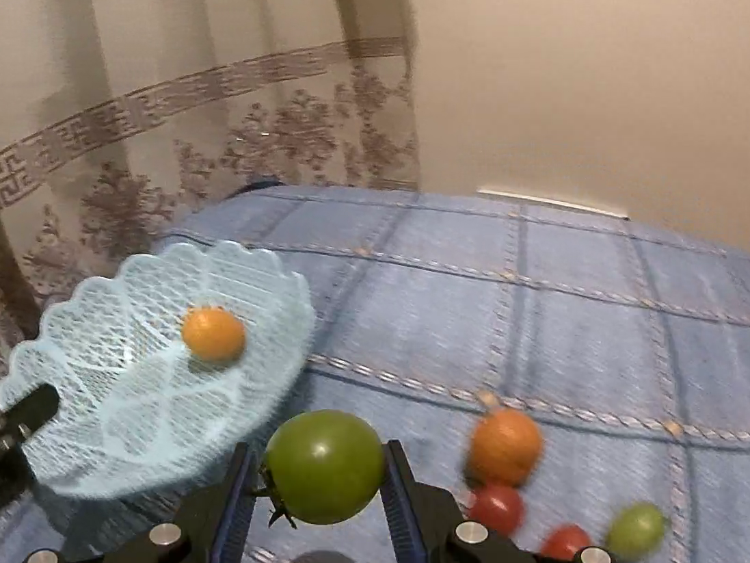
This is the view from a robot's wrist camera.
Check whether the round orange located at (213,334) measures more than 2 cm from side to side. yes
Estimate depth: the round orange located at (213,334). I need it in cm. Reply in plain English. From the lens, the round orange located at (213,334) is about 26.7 cm away.
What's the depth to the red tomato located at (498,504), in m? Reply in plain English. The red tomato located at (498,504) is at a depth of 0.165 m.
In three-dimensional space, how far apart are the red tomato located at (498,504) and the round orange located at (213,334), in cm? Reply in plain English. Straight-line distance, the red tomato located at (498,504) to the round orange located at (213,334): 19.6 cm.
